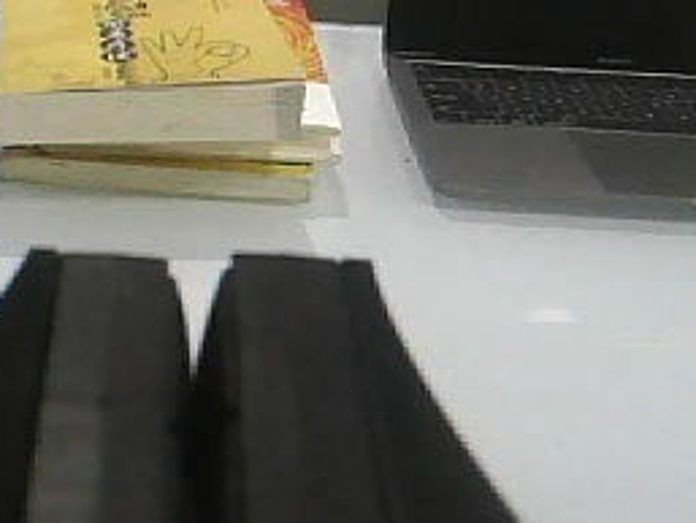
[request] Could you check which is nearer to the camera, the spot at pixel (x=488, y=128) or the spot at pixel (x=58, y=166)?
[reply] the spot at pixel (x=58, y=166)
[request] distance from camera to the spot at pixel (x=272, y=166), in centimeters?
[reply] 64.0 cm
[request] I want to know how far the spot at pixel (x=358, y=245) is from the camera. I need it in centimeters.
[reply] 61.3 cm
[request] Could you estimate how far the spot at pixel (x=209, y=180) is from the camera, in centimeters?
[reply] 63.7 cm
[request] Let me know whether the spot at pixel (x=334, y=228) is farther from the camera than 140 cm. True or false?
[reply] false
